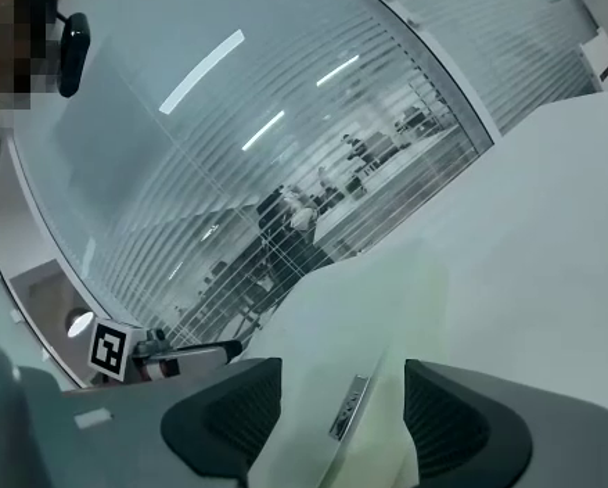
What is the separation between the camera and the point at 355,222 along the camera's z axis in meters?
0.418

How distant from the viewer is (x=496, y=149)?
0.305m

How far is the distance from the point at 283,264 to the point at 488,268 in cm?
37.6

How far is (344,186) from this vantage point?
40.5cm

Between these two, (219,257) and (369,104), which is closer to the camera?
(369,104)

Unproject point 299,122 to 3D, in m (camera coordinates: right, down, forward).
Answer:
(-0.014, -0.237, 0.385)

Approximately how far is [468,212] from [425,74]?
0.327 m

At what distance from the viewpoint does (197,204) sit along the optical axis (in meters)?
0.441

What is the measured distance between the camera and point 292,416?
10.9cm

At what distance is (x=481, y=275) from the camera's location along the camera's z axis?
0.150 m

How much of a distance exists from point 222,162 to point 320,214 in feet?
0.750

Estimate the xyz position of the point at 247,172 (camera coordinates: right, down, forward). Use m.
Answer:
(-0.116, -0.144, 0.417)

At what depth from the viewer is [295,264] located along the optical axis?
1.480 feet

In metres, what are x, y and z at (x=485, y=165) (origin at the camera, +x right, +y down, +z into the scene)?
(0.336, -0.158, 0.296)

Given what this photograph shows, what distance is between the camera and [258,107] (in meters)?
0.384

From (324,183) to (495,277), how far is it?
335 mm

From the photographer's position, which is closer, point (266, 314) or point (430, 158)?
point (430, 158)

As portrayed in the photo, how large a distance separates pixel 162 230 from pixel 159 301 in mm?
195

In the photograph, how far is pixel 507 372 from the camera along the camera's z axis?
78 mm

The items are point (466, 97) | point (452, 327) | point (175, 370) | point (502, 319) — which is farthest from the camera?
point (466, 97)

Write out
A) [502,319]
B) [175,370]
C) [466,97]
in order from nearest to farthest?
[502,319]
[175,370]
[466,97]

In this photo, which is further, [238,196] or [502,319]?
[238,196]

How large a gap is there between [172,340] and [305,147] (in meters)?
0.616
